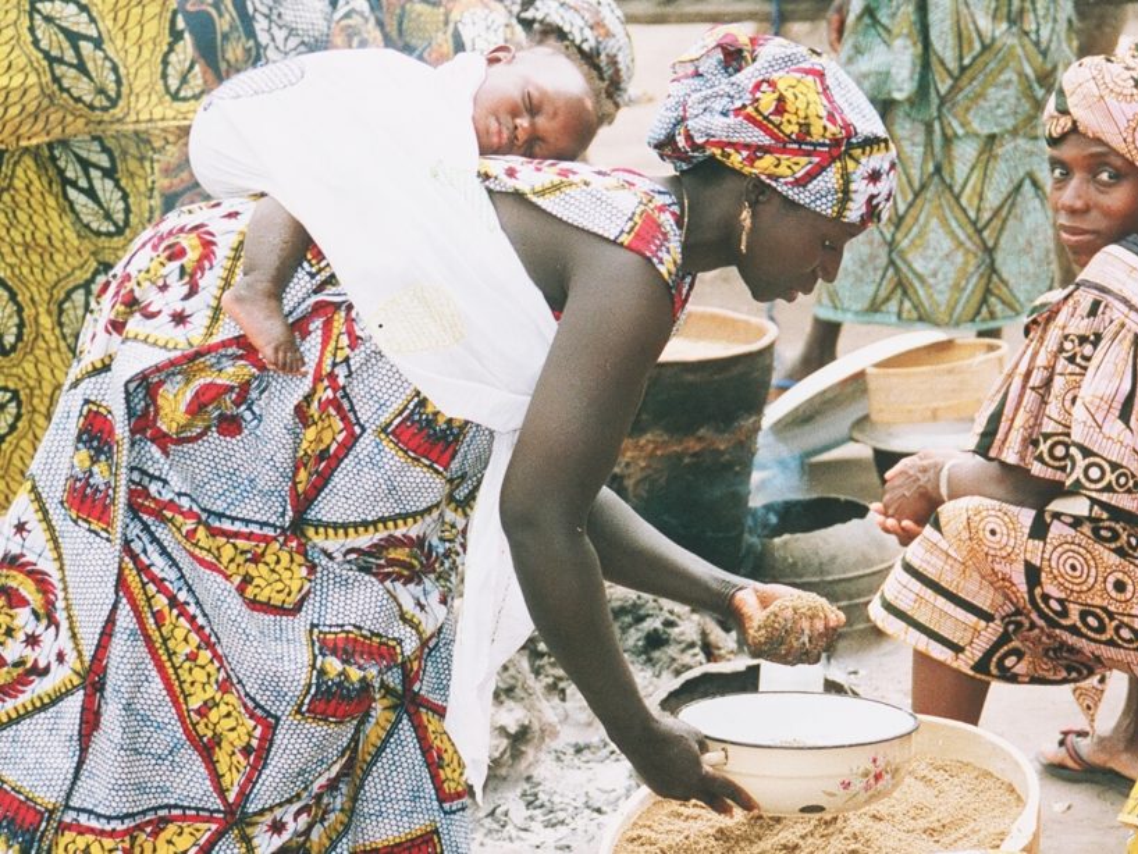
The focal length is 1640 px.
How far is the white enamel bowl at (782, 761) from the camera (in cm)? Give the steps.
Edges: (677, 717), (917, 719)
True size ≈ 36.2 cm
Size in the image = √((917 − 677)² + (719 − 717)²) = 240 px
Depth = focal length × true size / size in the image = 1640 × 36.2 / 240 = 247.4 cm
